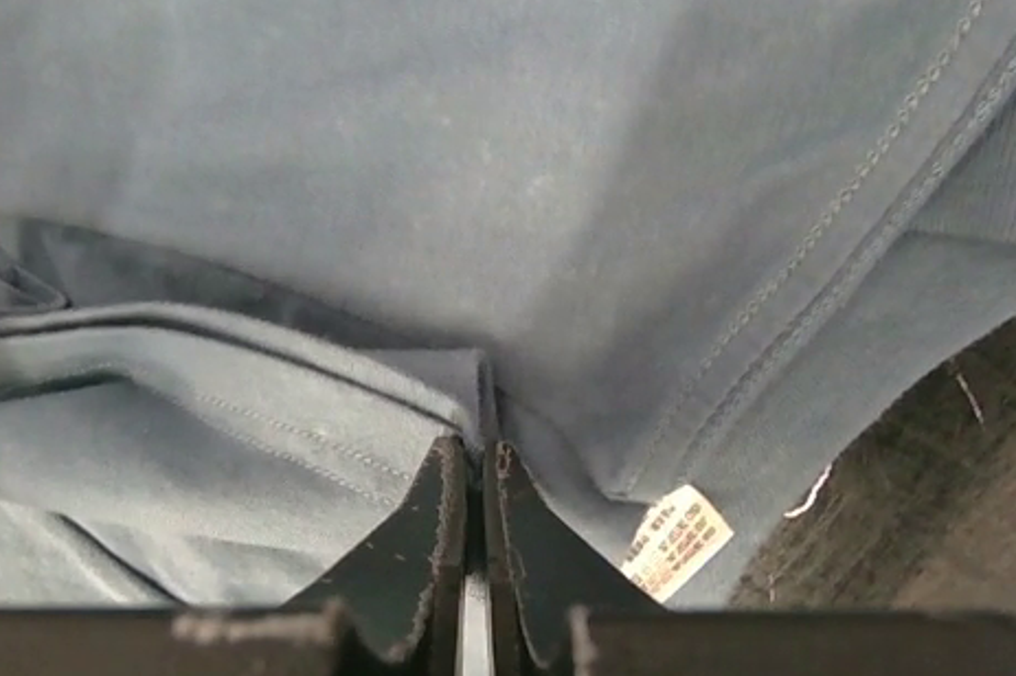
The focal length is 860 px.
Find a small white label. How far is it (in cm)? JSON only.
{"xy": [681, 543], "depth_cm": 16.0}
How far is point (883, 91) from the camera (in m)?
0.130
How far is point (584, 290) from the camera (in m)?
0.154
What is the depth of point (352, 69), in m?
0.161
